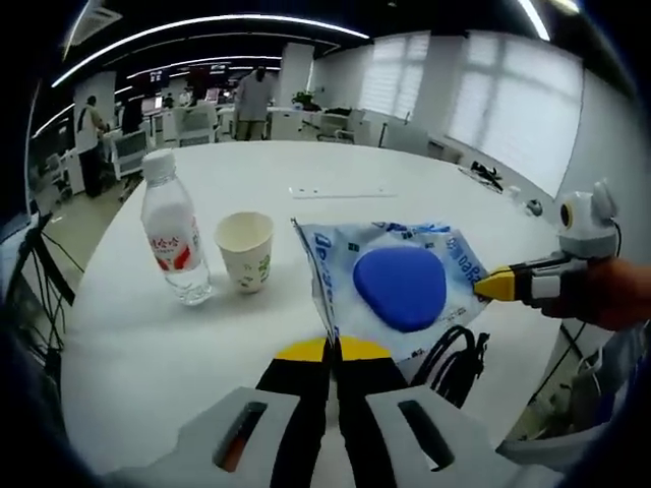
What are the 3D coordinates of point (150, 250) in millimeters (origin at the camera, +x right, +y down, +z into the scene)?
(-310, 13, 270)

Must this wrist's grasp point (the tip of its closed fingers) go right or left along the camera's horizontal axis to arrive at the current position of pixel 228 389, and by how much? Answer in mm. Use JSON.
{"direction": "left", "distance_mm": 99}

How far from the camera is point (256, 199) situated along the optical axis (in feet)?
1.458

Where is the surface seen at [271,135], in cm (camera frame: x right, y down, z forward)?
(-88.1, -154.0, 274.0)

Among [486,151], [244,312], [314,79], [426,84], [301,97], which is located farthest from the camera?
[314,79]

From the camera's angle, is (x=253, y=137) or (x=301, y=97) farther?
(x=301, y=97)

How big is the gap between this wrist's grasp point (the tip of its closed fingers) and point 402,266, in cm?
8.5

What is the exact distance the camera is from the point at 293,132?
113.69 inches

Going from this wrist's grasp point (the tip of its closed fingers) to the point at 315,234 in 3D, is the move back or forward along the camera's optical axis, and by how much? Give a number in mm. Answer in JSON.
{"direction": "forward", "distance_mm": 21}

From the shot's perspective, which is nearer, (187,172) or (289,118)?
(187,172)

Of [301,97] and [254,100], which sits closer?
[254,100]

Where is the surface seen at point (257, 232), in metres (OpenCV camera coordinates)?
(-0.091, -0.013, 0.252)

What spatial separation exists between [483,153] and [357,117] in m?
1.861

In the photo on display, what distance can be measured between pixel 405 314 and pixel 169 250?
21.5cm

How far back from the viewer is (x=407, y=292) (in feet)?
0.534

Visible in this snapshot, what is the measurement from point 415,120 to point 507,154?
1590mm

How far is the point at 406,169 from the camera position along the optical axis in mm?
861

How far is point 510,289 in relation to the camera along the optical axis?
15.1 centimetres

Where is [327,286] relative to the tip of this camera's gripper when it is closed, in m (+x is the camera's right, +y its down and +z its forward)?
(-0.001, -0.023, 0.014)

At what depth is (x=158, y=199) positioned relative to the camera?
139 mm

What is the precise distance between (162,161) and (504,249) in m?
0.726

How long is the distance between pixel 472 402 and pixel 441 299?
6.18 inches

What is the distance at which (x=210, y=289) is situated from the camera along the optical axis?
24.2cm

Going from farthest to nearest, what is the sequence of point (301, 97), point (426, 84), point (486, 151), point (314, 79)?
point (314, 79), point (301, 97), point (426, 84), point (486, 151)

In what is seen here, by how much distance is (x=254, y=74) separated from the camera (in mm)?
1795

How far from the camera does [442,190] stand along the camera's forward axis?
2.434 feet

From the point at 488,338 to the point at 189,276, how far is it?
1.343 ft
